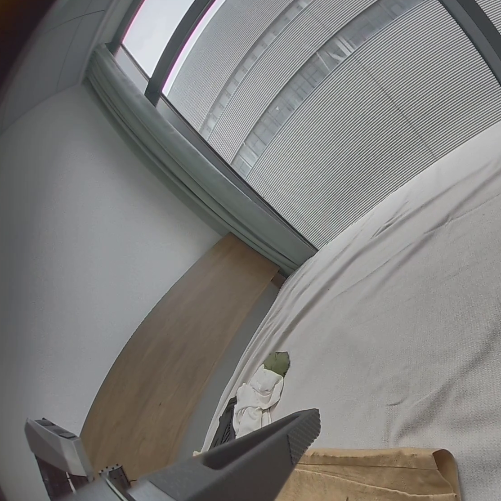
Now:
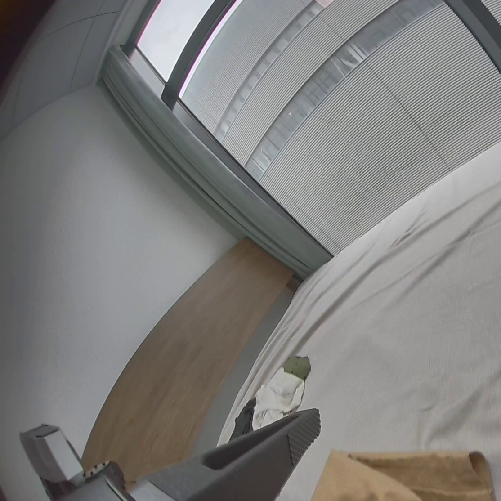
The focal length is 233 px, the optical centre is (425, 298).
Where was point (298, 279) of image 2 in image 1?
[283, 275]
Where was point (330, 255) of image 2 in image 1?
[315, 249]
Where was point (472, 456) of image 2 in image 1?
[437, 454]
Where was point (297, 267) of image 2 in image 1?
[282, 262]
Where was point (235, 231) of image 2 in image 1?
[219, 228]
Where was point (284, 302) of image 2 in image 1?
[269, 299]
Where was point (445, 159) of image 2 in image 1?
[430, 150]
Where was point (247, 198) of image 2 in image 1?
[230, 194]
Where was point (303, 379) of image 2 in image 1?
[282, 375]
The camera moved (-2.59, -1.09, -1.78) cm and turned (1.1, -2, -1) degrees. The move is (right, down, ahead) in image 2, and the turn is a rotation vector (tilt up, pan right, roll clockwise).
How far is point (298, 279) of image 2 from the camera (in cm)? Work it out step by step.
Match in image 1: (283, 275)
Lens distortion: too large to triangulate
Depth ≈ 138.7 cm
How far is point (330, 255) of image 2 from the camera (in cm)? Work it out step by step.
Match in image 1: (315, 249)
Lens distortion: too large to triangulate
Depth ≈ 136.2 cm
